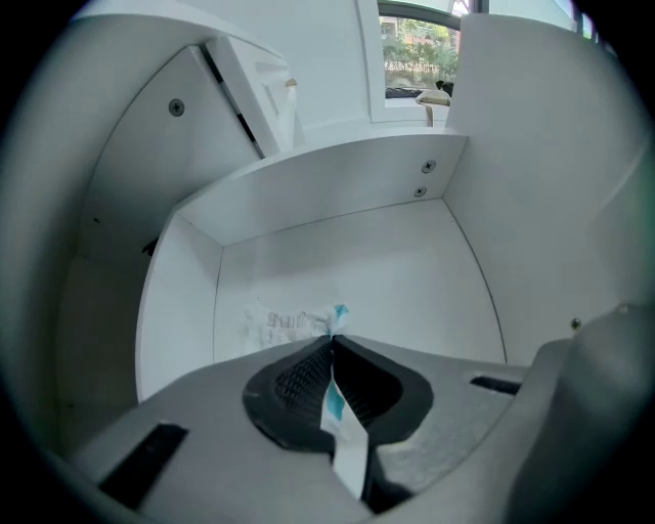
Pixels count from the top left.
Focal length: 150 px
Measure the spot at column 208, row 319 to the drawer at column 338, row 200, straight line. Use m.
Straight line: 0.181 m.
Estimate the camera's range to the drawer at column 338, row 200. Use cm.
The depth is 14.4 cm.
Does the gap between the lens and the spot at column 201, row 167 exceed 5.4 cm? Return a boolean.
True
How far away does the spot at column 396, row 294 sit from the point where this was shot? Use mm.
Roughly 126 mm.
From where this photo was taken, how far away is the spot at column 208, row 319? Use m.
0.132 m or so.
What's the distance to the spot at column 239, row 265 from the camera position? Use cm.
16.4 cm, roughly.
